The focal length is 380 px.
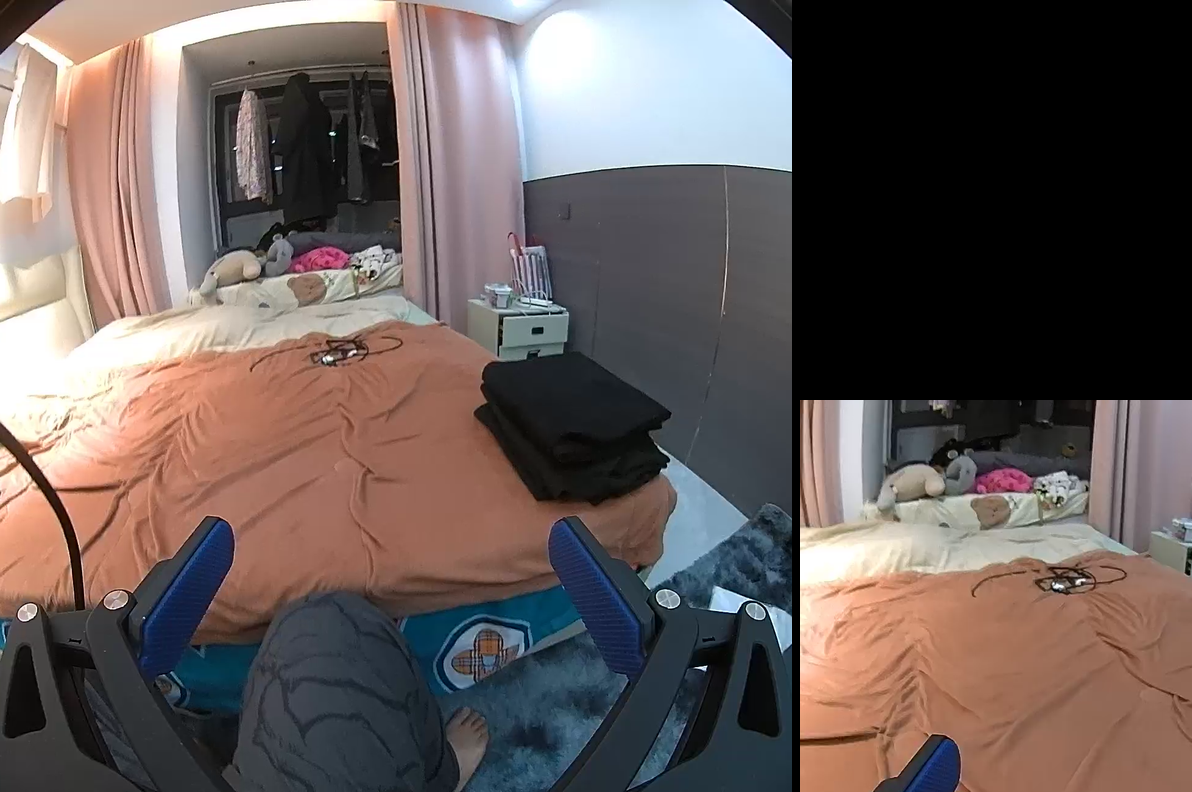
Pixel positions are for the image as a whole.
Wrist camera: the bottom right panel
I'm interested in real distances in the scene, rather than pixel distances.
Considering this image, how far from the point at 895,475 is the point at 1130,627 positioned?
1.44 m

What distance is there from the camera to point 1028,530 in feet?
5.69

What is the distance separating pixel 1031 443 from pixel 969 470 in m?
0.72

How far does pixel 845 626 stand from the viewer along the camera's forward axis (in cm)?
87.9

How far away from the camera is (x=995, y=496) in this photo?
1.84 metres

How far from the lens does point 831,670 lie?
2.354 feet

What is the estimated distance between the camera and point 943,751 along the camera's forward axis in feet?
0.35

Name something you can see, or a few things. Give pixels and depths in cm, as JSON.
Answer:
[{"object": "orange cover", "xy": [1019, 691], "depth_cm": 59.1}]

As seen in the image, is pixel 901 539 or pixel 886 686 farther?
pixel 901 539

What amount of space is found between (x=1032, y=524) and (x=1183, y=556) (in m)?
0.75

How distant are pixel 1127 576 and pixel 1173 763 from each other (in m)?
0.73

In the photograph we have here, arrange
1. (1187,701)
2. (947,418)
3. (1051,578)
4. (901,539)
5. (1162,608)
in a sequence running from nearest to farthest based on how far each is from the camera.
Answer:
1. (1187,701)
2. (1162,608)
3. (1051,578)
4. (901,539)
5. (947,418)

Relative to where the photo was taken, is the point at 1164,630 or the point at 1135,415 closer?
the point at 1164,630

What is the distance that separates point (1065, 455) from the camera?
8.360 feet

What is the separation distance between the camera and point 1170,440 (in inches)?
68.02

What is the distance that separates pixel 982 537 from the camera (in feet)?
5.40

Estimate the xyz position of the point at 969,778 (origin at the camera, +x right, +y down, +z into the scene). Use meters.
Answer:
(-0.041, 0.210, 0.415)

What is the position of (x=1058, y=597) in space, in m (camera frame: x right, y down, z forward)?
(0.156, 0.004, 0.941)
